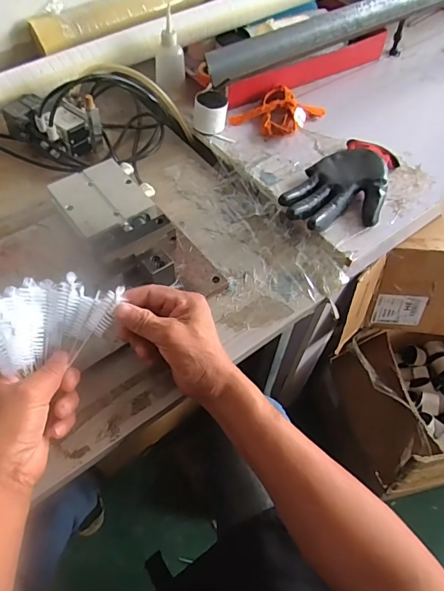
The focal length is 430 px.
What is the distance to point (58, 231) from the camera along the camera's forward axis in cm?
56.6

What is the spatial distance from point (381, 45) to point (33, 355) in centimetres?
84.8

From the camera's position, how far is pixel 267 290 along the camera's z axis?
1.771 feet

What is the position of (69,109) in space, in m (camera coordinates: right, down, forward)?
(-0.223, -0.272, 0.627)

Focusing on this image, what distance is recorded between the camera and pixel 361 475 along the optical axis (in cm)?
97.6

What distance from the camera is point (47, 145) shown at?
64.9cm

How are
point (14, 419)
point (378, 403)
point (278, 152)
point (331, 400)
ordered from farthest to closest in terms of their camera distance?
1. point (331, 400)
2. point (378, 403)
3. point (278, 152)
4. point (14, 419)

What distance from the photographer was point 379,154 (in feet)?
2.092

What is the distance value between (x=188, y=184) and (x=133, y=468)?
0.753 meters

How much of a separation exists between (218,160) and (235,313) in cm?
27.1

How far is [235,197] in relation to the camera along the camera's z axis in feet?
2.056

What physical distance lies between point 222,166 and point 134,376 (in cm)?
35.3

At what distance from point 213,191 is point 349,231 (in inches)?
8.07

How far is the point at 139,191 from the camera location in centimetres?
56.4

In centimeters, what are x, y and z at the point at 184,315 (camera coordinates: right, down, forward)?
(-3.7, 2.0, 42.2)

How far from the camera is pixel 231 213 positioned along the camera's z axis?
0.610 meters

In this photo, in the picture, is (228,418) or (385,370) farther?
(385,370)

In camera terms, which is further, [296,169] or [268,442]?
[296,169]

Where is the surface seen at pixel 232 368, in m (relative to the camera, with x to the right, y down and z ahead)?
(0.010, 0.070, 0.413)

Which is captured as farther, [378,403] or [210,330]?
[378,403]

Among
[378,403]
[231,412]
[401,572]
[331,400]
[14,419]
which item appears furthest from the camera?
[331,400]

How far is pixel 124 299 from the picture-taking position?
16.89 inches

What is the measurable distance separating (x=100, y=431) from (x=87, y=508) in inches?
26.51
